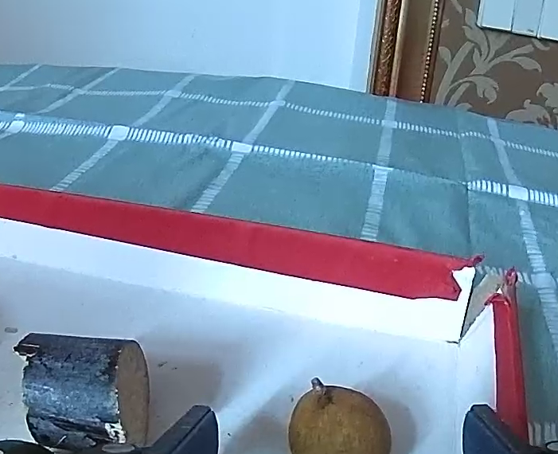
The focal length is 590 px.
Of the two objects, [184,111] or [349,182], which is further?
[184,111]

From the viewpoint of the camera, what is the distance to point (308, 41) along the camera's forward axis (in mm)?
791

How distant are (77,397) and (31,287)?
0.10m

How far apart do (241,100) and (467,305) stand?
311 mm

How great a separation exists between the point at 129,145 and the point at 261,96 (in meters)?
0.14

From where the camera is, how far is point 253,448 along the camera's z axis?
17.3 centimetres

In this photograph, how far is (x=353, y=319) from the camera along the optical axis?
0.734 feet

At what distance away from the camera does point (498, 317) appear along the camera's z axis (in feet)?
0.63

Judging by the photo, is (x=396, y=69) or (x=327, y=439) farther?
(x=396, y=69)

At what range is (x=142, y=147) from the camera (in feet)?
1.26

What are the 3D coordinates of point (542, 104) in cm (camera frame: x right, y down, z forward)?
(35.9, -17.5, 75.6)

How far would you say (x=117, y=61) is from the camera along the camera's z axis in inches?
31.06

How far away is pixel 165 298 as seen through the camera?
0.769ft

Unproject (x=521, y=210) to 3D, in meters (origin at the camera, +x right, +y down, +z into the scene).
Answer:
(0.144, -0.011, 0.335)

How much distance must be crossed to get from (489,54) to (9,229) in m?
0.65

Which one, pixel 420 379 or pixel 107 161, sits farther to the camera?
pixel 107 161

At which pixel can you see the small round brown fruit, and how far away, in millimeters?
(340, 435), 152 millimeters

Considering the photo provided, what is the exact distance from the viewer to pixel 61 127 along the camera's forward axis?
16.37 inches

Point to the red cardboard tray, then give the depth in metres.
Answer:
(204, 236), 0.231 metres
